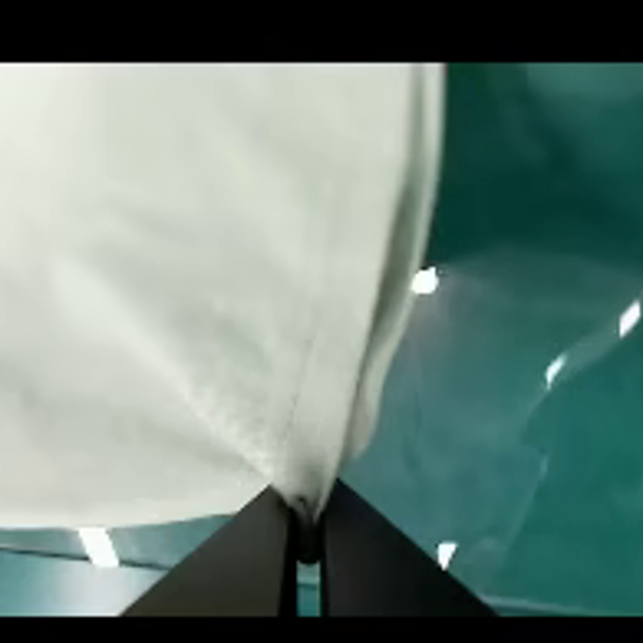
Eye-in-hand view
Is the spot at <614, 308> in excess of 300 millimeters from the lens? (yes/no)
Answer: no
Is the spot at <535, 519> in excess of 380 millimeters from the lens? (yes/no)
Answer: no
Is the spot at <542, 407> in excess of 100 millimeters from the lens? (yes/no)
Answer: yes
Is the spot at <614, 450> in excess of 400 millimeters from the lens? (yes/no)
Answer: no
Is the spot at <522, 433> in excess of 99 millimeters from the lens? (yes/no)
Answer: yes
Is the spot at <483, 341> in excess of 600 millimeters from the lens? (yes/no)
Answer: no
